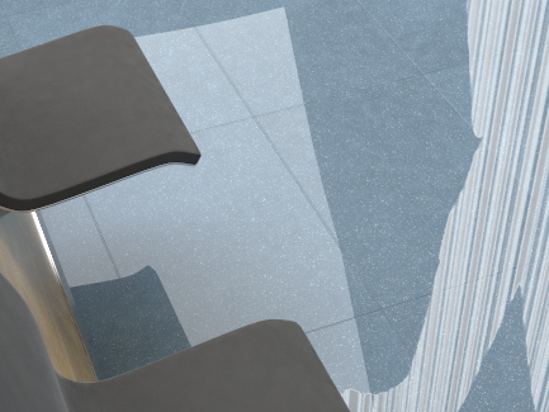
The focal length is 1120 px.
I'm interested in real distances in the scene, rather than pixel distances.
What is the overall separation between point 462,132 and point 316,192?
44 centimetres

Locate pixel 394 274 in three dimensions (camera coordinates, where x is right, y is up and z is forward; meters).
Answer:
(0.27, -0.15, 2.49)

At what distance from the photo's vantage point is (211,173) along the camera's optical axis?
108 inches

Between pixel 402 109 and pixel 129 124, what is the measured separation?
95 centimetres

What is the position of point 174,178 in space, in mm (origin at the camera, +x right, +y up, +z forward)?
(-245, 68, 2740)

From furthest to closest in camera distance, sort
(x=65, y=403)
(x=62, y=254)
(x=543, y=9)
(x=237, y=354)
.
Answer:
1. (x=62, y=254)
2. (x=237, y=354)
3. (x=65, y=403)
4. (x=543, y=9)

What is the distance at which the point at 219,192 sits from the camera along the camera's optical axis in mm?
2700

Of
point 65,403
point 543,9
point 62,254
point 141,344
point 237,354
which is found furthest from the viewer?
point 62,254

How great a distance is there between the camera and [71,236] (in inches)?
102

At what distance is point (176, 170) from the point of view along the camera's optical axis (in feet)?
9.06

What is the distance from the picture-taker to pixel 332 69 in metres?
3.08

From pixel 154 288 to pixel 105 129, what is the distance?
1.35ft

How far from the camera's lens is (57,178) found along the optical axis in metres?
2.14

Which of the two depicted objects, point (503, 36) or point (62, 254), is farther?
point (62, 254)

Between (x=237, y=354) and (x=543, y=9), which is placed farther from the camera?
(x=237, y=354)

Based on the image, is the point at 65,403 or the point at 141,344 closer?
the point at 65,403

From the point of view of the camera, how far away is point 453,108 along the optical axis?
2949mm

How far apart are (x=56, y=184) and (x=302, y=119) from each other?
0.94 m

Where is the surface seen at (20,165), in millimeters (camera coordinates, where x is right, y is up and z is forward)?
(-493, 79, 2173)

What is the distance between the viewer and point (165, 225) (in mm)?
2612

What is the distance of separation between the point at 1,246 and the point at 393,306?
33.7 inches

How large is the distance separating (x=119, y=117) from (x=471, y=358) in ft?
2.74

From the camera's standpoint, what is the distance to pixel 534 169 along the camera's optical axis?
171 centimetres
